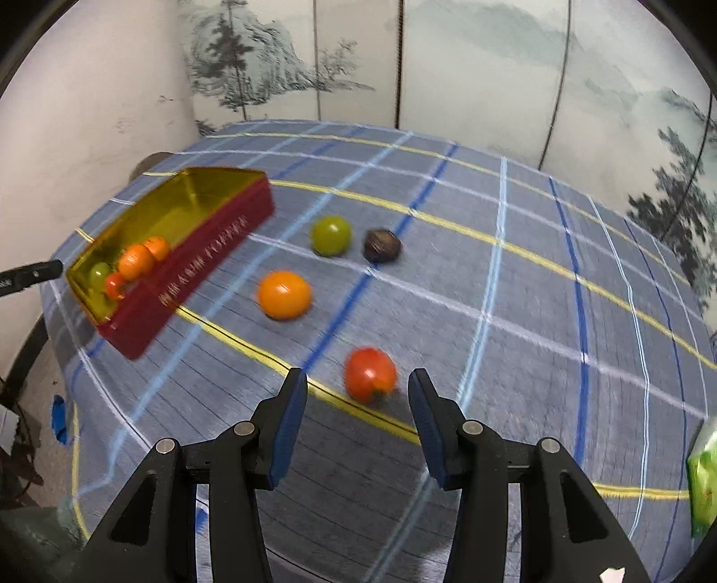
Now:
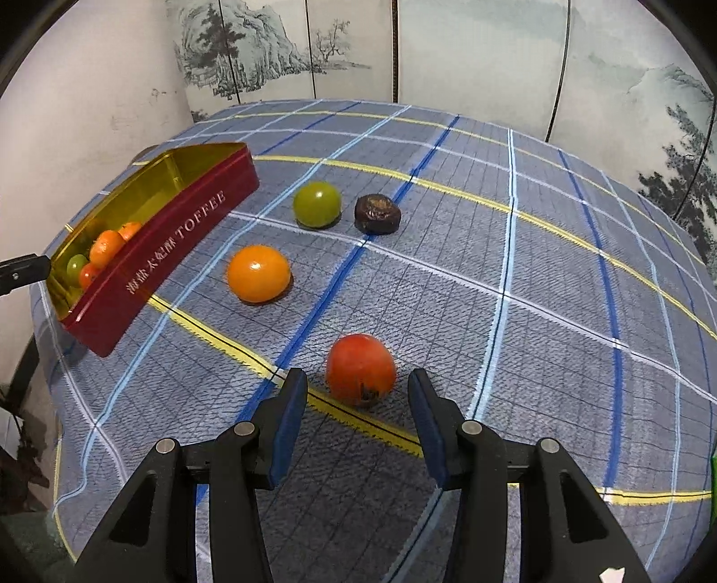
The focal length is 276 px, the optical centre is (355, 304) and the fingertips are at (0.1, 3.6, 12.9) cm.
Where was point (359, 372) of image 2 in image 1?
[369, 375]
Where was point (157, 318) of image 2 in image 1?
[188, 328]
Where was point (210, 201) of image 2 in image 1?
[233, 224]
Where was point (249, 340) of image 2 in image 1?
[277, 349]
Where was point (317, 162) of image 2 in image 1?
[326, 191]
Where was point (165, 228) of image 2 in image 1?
[194, 247]
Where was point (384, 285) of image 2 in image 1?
[387, 307]
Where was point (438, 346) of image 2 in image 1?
[429, 357]
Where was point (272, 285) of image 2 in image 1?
[297, 306]
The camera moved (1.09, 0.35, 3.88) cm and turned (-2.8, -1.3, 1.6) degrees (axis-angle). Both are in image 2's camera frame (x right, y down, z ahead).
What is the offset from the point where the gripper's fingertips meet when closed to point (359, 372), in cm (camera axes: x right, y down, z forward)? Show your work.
In image 1: (369, 375)
Lens distortion: small
With the camera's turn undone = (369, 375) rotated by (2.8, 1.3, -1.6) degrees = (377, 360)
Parallax in x = 377 - 359 = 18 px
Pixels from centre = 377 - 355 = 22 px
Depth = (focal length * move right - pixels from centre * move ahead) / parallax = (276 * 1.09 - 22 * 3.88) / 18 = (300.84 - 85.36) / 18 = 215.48 / 18 = 12.0 cm
Right of the camera = (x - centre x) * depth / focal length = (359 - 355) * 12.0 / 276 = 0.2 cm
Down from the camera = (y - centre y) * depth / focal length = (372 - 304) * 12.0 / 276 = 3.0 cm
Offset = (right, down, depth) - fingertips = (0.2, 3.0, 12.0) - (0.1, 3.6, 12.9) = (0.1, -0.6, -0.9) cm
If I closed now, would that point be between the fingertips? yes
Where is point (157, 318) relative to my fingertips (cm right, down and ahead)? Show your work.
In image 1: (188, 328)
Lens distortion: too large to triangulate
Depth ≈ 16.5 cm
Right of the camera ≈ -14.6 cm
Down from the camera ≈ 1.1 cm
Offset = (right, down, depth) - fingertips = (-14.6, 1.1, 16.5) - (0.1, 3.6, 12.9) = (-14.7, -2.5, 3.6) cm
If I closed now, would that point be between the fingertips? no
